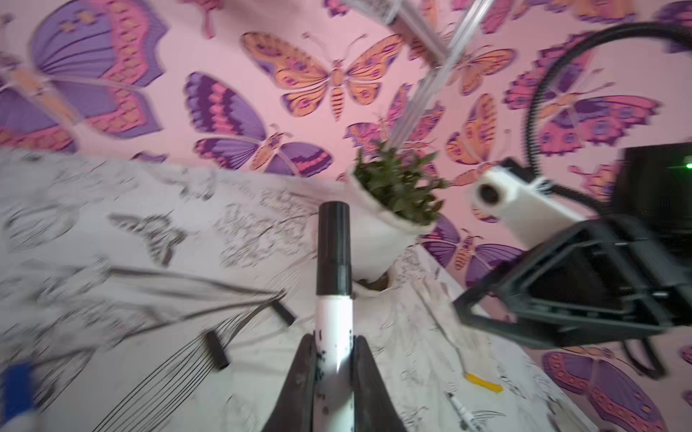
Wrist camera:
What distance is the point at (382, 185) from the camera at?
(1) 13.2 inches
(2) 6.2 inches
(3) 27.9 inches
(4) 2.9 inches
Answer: (1)
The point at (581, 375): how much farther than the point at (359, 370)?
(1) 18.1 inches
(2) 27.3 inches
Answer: (1)
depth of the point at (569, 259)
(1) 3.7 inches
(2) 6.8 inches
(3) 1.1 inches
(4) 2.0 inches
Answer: (2)
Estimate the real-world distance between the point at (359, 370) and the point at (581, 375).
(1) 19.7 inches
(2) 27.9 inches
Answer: (2)
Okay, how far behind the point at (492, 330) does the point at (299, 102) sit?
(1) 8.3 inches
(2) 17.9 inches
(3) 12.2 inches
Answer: (3)
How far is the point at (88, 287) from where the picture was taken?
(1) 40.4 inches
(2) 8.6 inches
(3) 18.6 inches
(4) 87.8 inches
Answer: (2)
